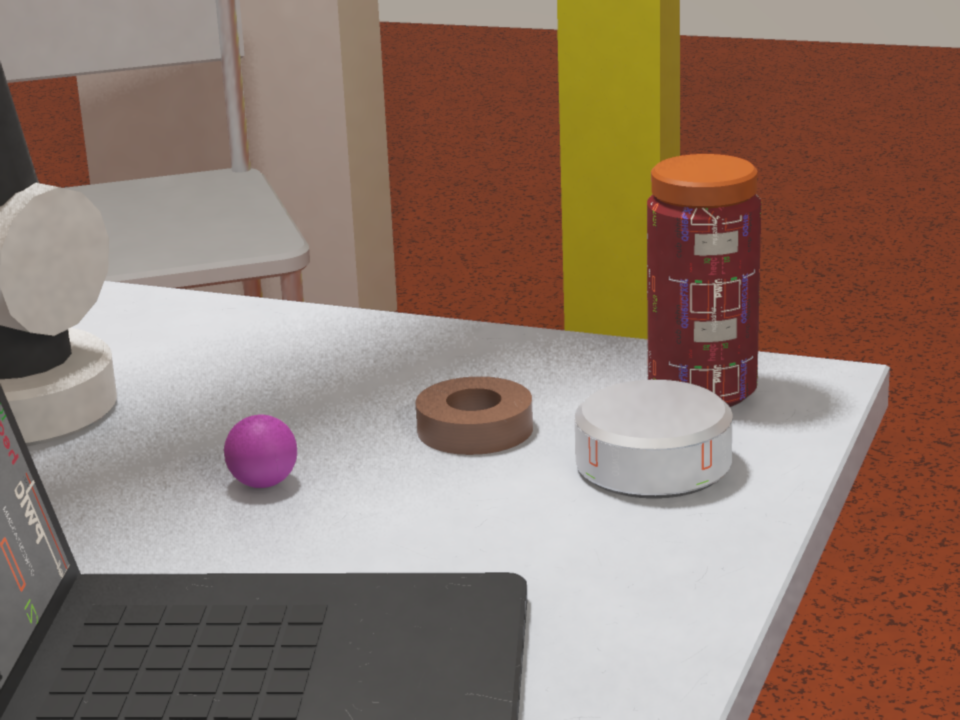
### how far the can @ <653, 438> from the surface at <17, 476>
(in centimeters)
Approx. 32 cm

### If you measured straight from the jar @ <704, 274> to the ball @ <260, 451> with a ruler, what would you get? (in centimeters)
Approx. 27 cm

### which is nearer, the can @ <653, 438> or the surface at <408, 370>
The can @ <653, 438>

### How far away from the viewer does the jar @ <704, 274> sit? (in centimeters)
Approx. 101 cm

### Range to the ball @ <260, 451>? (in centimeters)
Approx. 96 cm

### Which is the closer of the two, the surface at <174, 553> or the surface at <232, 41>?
The surface at <174, 553>

